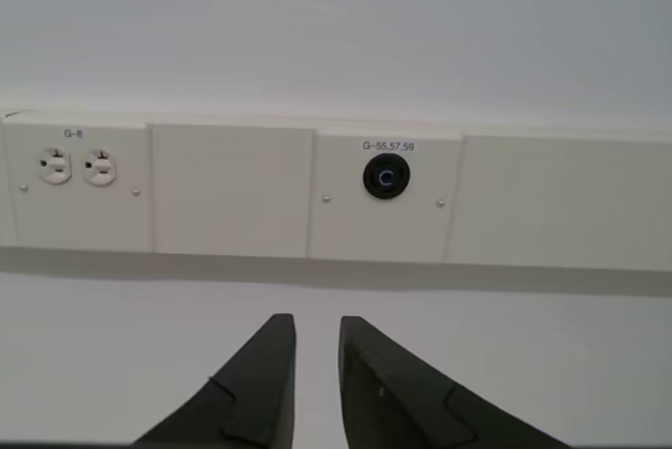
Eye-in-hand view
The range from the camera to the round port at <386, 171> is forty-six centimetres.
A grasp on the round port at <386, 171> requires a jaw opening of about four centimetres.
